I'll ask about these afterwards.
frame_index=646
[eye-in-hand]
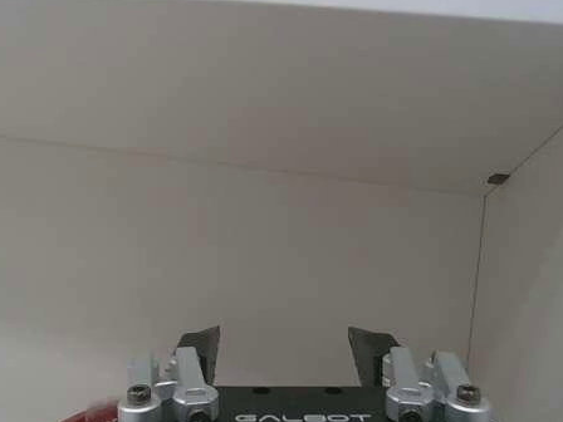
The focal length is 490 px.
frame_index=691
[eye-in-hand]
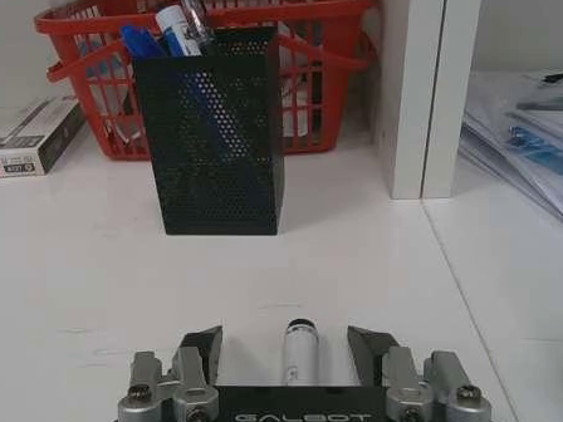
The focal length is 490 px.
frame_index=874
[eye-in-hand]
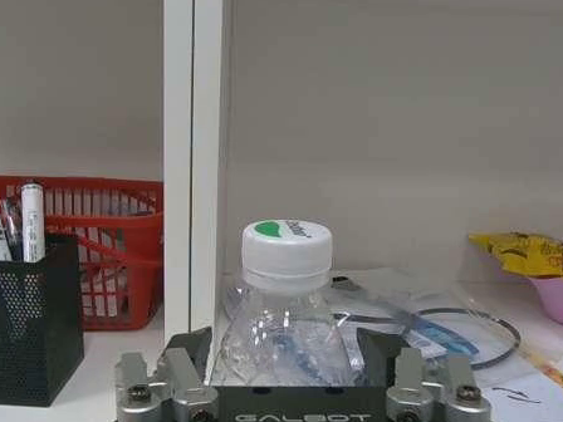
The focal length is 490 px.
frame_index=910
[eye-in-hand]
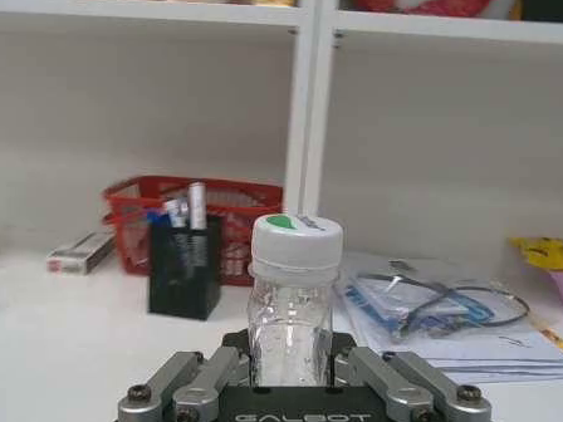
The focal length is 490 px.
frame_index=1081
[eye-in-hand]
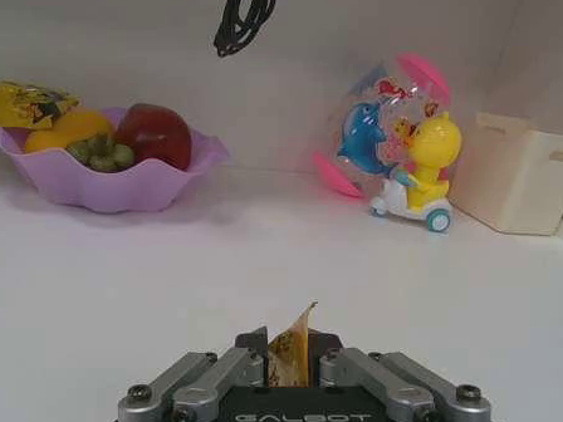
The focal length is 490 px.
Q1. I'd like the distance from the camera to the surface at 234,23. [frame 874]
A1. Roughly 53.4 centimetres.

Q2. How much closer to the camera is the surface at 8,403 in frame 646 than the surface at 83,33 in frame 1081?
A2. 9.5 centimetres.

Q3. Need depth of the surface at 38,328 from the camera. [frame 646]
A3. Roughly 42.4 centimetres.

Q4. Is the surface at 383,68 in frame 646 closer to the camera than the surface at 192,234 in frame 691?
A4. Yes.

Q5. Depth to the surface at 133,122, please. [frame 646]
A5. Roughly 37.7 centimetres.

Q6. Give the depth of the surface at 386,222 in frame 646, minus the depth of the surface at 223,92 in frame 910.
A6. -33.5 centimetres.

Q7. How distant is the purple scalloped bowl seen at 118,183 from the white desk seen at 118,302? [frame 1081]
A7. Roughly 11.6 centimetres.

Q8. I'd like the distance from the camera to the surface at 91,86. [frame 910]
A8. Roughly 76.5 centimetres.

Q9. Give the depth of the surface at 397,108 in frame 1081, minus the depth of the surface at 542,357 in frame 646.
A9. 28.1 centimetres.

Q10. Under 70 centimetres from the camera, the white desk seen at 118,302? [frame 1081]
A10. Yes.

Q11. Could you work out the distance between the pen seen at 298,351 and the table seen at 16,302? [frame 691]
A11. Roughly 15.7 centimetres.

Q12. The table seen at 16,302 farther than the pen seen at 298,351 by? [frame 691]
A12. Roughly 5.3 centimetres.

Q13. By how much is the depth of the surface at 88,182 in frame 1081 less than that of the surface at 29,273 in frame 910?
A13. 26.2 centimetres.

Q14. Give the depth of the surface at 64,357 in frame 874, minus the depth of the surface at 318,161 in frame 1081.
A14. -24.2 centimetres.

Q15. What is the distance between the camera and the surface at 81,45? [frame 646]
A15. Roughly 27.7 centimetres.

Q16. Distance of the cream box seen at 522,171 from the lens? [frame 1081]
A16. Roughly 55.4 centimetres.

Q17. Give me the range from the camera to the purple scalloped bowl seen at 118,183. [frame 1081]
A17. Roughly 37.9 centimetres.

